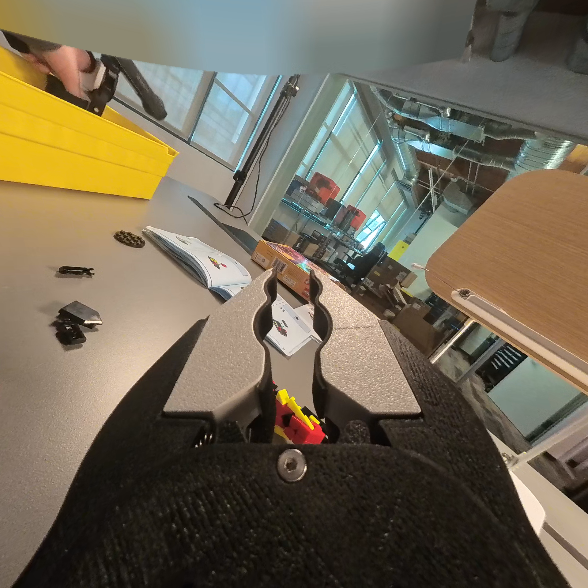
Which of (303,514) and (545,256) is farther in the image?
(545,256)

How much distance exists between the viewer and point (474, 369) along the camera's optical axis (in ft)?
10.599

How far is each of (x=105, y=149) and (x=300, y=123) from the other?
3.408 meters

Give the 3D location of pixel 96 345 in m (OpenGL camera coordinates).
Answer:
(-0.132, -0.035, -0.165)

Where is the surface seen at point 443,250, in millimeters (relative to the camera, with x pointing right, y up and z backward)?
(228, 66, -375)

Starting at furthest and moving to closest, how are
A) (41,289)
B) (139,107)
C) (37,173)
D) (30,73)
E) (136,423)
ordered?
(139,107)
(30,73)
(37,173)
(41,289)
(136,423)

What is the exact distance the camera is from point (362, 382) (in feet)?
0.234

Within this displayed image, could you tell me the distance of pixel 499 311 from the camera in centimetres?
29.7

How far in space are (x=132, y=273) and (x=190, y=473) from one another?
25.5cm

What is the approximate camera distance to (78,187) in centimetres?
33.3

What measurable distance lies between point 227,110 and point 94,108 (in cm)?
314.5

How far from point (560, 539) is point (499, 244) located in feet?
1.155

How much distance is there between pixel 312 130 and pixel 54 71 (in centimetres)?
358.6

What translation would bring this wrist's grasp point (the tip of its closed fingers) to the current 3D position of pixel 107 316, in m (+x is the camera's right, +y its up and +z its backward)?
(-0.144, -0.031, -0.037)

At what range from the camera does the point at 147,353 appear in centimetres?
18.2

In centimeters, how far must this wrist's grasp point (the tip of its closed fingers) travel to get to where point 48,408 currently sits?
14.4

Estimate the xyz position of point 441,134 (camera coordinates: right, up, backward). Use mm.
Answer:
(2204, 2382, -3694)

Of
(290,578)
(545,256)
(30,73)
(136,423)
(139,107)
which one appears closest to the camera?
(290,578)

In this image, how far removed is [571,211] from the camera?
1.042 ft

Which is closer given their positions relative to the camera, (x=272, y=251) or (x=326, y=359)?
(x=326, y=359)

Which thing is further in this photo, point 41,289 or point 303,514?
point 41,289

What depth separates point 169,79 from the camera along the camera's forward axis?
7.741ft

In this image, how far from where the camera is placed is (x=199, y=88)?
101.24 inches

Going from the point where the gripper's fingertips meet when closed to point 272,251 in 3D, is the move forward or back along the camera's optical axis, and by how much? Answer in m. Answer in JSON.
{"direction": "forward", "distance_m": 0.336}

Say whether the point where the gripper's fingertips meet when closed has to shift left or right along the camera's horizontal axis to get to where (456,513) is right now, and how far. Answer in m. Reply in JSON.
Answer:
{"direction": "right", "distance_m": 0.029}

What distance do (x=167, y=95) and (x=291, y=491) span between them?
10.969 feet

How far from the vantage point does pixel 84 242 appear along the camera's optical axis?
250mm
